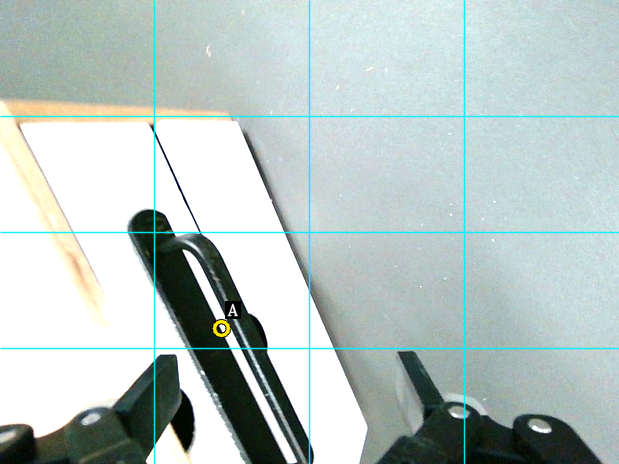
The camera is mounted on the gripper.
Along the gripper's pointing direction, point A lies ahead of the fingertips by 6.8cm.
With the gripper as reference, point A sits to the left.
